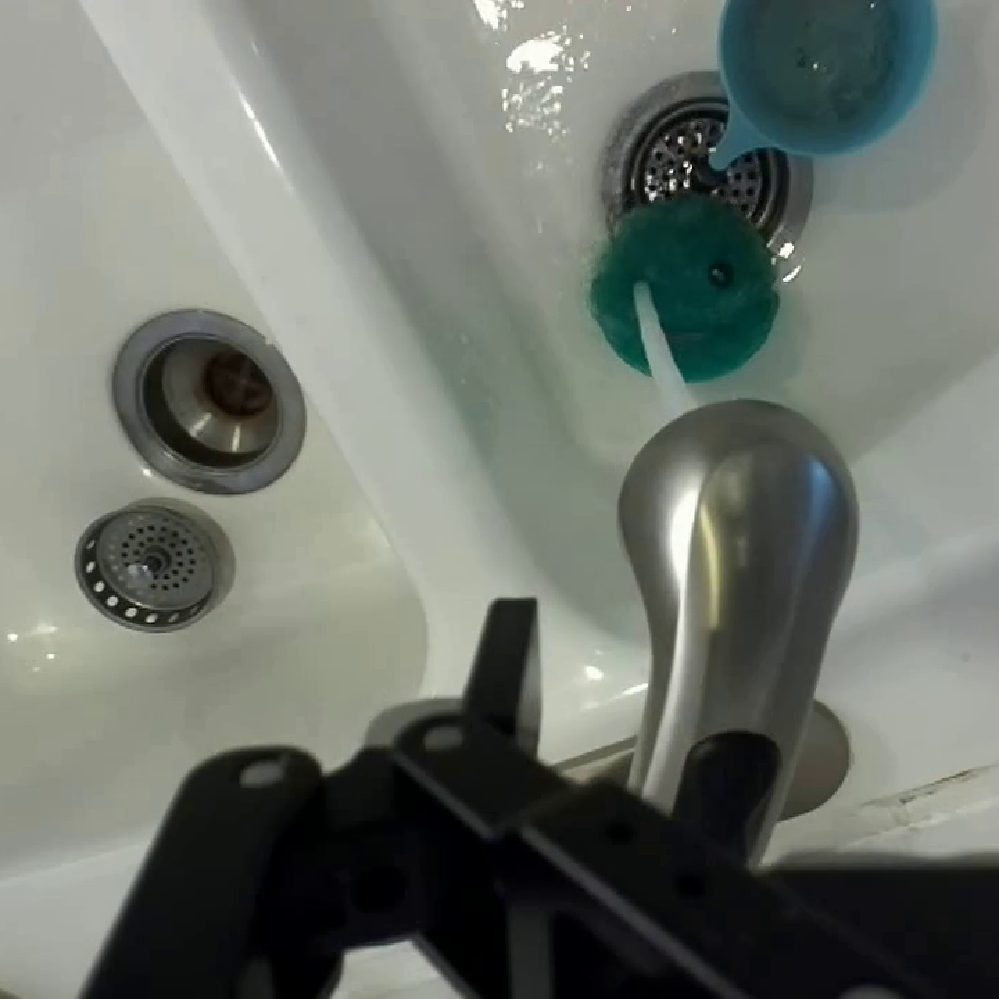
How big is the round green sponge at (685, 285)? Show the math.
True size ≈ 10.1 cm
Edges: (594, 266), (779, 306)
Size in the image = √((779 − 594)² + (306 − 266)²) = 189 px
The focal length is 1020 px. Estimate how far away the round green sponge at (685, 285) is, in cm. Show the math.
Depth = focal length × true size / size in the image = 1020 × 10.1 / 189 = 54.5 cm
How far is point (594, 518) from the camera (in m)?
0.536
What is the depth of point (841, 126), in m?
0.500
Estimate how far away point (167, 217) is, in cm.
55.9
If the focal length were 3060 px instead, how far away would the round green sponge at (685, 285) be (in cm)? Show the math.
Depth = focal length × true size / size in the image = 3060 × 10.1 / 189 = 163.5 cm
